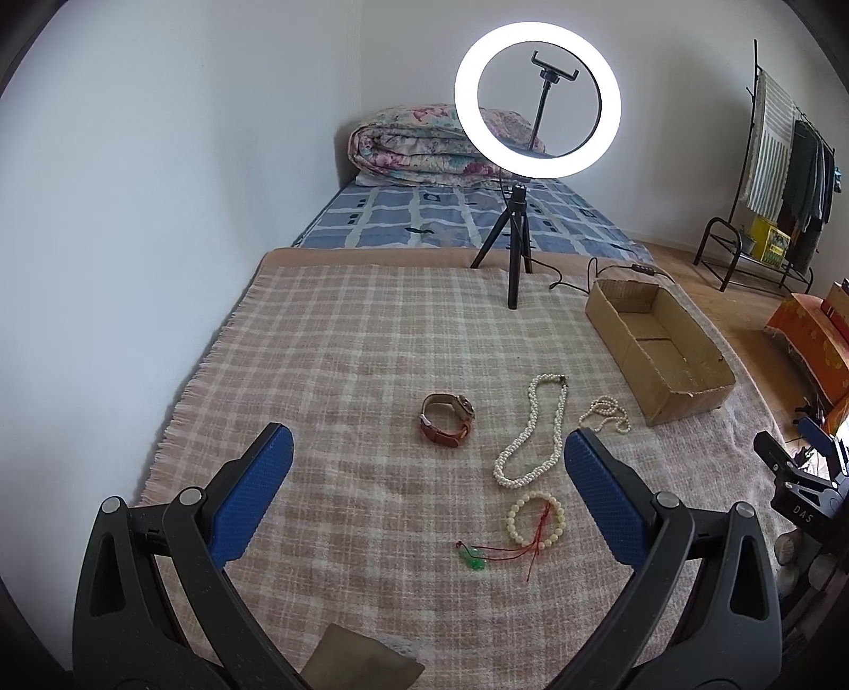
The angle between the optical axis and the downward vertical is 47 degrees.
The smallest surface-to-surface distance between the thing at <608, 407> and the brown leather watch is 5.4 inches.
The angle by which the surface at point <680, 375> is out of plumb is 82 degrees.
